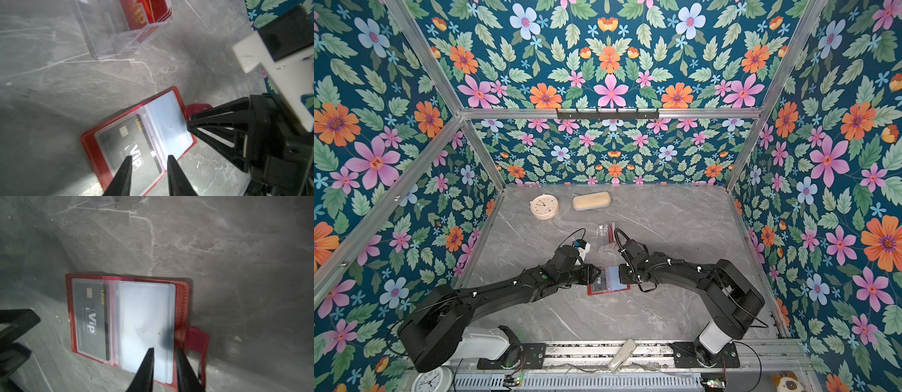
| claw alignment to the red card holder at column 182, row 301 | Right by 1.9 cm, up by 3.3 cm. |
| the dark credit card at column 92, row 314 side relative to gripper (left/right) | Left. |
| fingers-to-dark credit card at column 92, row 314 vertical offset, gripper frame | Up by 0.2 cm. |
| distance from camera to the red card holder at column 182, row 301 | 10.3 cm. |
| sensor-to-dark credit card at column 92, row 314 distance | 13.5 cm. |
